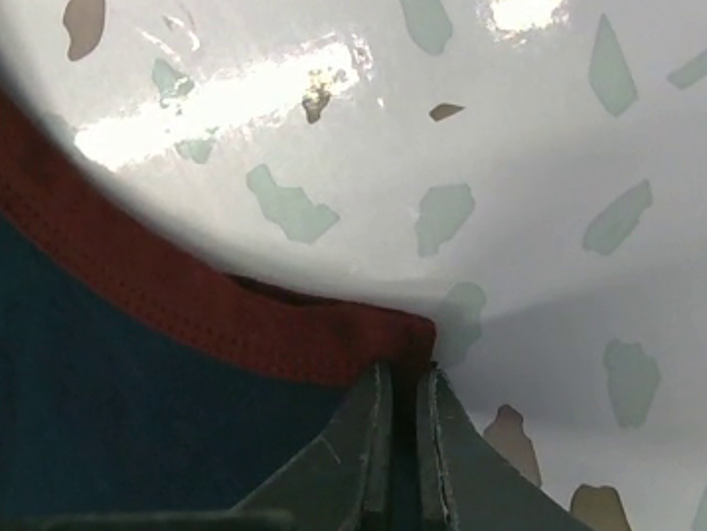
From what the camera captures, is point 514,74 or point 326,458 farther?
point 514,74

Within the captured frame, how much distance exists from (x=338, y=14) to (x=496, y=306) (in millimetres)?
58

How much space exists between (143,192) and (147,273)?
0.64 inches

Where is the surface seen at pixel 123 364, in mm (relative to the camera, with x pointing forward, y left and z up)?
(168, 48, -21)

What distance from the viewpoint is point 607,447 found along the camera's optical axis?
0.467 feet

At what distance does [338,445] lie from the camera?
10.1 cm

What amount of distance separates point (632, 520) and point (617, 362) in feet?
0.111

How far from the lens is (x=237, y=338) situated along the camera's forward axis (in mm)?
158

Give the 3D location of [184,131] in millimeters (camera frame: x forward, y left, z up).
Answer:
(152, 32, 25)

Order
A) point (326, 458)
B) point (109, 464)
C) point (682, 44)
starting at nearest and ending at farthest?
1. point (326, 458)
2. point (682, 44)
3. point (109, 464)

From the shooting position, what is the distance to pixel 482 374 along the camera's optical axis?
0.146 m

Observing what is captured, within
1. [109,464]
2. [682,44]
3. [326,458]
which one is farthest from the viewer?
[109,464]

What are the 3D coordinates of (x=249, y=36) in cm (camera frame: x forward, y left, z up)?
(14.1, 1.8, 4.1)

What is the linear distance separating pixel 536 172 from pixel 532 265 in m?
0.017

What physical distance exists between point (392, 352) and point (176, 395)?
0.049 meters

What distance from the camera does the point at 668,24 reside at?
11.7 centimetres

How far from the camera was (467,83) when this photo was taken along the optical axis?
0.131 meters

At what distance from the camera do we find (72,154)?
162 millimetres

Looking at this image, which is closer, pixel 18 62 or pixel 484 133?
pixel 484 133

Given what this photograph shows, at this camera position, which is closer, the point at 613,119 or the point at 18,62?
the point at 613,119

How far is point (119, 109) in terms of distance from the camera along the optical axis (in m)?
0.155

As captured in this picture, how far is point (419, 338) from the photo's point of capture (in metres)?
0.146

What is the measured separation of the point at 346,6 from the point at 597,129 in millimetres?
47
